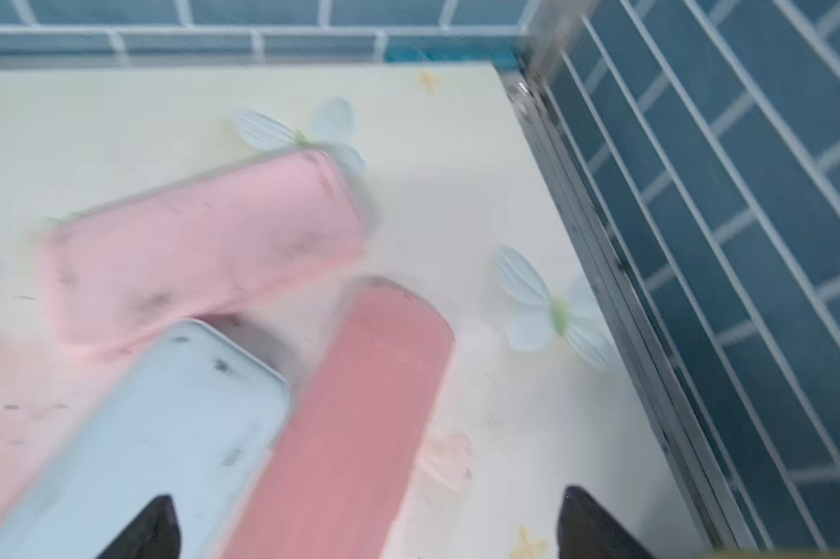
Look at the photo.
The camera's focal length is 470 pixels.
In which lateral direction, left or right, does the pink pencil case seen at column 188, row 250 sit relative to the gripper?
Left!
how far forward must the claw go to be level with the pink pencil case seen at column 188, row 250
0.212 m more.
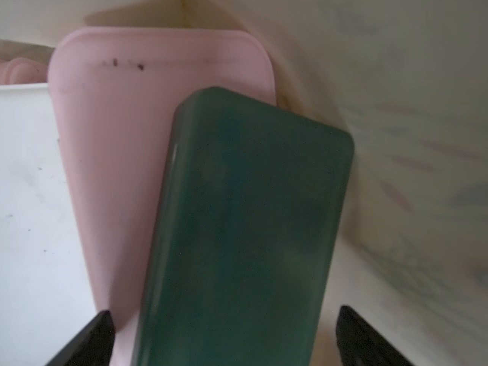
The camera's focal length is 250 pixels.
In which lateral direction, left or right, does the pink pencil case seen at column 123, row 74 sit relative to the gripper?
Left!
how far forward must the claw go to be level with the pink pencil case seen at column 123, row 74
0.042 m more.
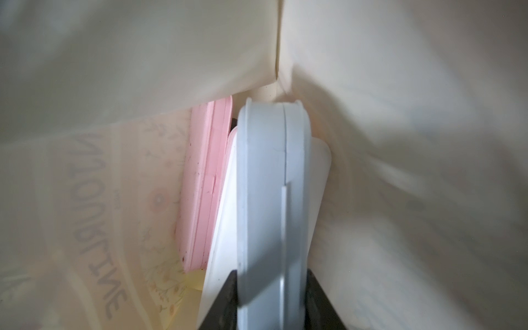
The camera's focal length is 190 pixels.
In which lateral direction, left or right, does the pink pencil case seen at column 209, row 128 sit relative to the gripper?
Left!
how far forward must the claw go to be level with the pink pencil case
0.123 m more.
